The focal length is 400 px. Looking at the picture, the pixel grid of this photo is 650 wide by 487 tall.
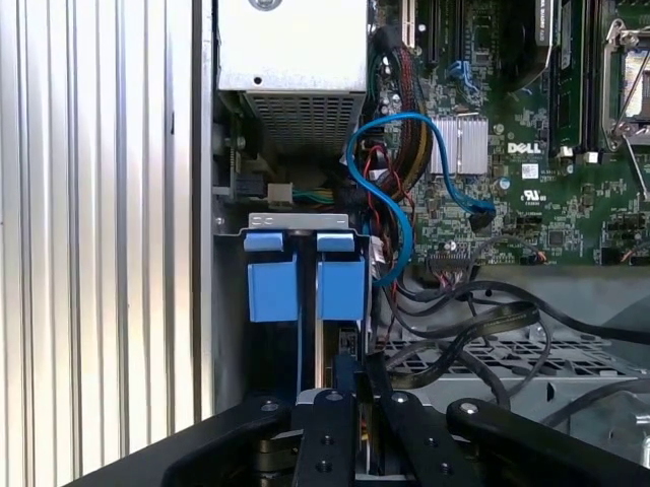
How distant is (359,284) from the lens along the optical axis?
7.02 inches

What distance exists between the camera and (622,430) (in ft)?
0.64

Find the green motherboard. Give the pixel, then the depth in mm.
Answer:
(528, 163), 314 mm

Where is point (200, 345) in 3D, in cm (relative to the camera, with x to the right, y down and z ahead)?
(-5.2, 4.0, 16.7)

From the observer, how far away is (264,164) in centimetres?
22.7

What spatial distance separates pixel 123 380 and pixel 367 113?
290 millimetres

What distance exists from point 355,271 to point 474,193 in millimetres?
180

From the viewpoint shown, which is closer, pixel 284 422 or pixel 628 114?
pixel 284 422

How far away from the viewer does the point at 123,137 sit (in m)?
0.33

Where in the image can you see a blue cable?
[391,203]

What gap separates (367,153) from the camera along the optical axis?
279mm

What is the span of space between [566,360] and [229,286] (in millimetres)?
219

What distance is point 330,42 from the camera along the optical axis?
16.6 centimetres

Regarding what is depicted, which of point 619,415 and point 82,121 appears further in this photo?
point 82,121

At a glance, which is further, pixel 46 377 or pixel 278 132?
pixel 46 377

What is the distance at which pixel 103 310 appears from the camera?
1.078ft

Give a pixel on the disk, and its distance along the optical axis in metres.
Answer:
[272, 289], 0.177 metres

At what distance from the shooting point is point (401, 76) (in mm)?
243

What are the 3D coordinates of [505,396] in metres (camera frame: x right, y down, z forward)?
(0.101, 0.082, 0.222)

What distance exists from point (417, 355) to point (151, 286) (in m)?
0.22
